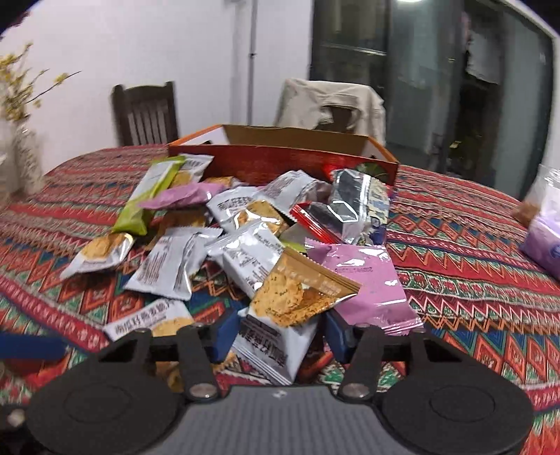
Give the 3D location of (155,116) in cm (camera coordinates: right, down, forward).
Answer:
(-54.7, -59.6, 92.9)

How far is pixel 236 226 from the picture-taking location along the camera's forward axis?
8.96 inches

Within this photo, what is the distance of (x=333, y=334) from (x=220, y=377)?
2.94 inches

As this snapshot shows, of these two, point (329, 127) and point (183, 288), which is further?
point (329, 127)

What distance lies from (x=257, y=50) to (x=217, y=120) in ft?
1.971

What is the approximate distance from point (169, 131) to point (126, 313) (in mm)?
1153

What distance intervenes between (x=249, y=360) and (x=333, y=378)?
0.052m

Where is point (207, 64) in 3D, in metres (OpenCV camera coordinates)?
(-0.428, -1.097, 1.185)

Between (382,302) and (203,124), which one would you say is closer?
(382,302)

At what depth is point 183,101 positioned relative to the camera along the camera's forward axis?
110.9 cm

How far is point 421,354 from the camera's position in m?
0.068

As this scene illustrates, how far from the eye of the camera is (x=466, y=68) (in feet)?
5.499

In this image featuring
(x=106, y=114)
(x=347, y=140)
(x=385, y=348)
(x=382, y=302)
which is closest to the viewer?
(x=385, y=348)

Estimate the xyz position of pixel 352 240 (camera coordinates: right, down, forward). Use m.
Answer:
(0.062, -0.010, 0.219)

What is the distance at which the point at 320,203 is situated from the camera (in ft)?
0.763

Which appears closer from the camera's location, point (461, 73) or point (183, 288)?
point (183, 288)

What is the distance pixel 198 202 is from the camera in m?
0.234

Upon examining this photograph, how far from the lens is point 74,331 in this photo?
14.5cm

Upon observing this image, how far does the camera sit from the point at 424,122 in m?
1.675

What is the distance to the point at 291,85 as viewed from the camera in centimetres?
106.8

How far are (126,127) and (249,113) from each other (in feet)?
3.521

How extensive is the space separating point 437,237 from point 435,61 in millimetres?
2115

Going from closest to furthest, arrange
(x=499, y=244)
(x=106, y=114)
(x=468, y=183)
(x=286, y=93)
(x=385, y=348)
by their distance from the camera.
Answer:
1. (x=385, y=348)
2. (x=499, y=244)
3. (x=468, y=183)
4. (x=106, y=114)
5. (x=286, y=93)
